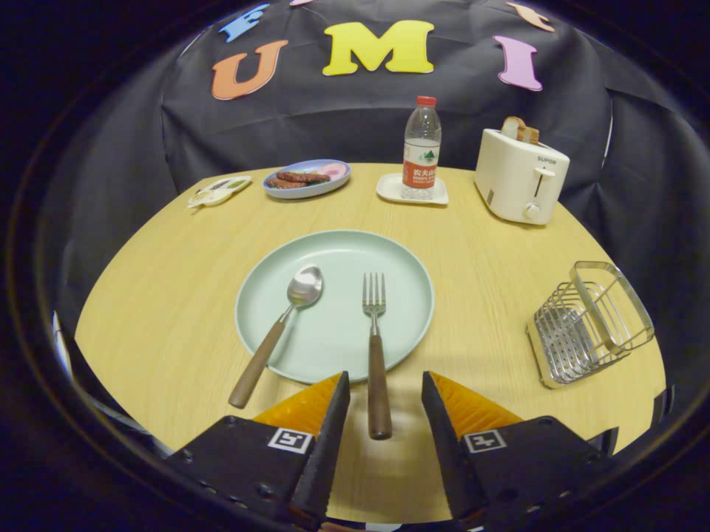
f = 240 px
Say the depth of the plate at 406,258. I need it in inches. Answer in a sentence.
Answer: The plate at 406,258 appears at a camera distance of 10.6 inches.
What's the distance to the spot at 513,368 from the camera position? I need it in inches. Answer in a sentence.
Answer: The distance from the camera to the spot at 513,368 is 6.6 inches.
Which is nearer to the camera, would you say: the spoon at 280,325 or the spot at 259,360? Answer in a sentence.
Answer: Comparing how far the spoon at 280,325 and the spot at 259,360 are from the camera, the nearer is the spot at 259,360.
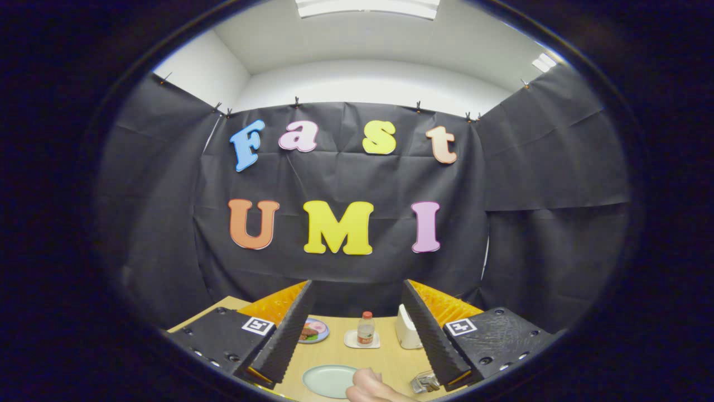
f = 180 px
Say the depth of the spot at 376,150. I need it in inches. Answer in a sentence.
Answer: The spot at 376,150 appears at a camera distance of 38.0 inches.
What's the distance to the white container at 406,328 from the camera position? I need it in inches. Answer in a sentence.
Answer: The distance from the camera to the white container at 406,328 is 18.3 inches.
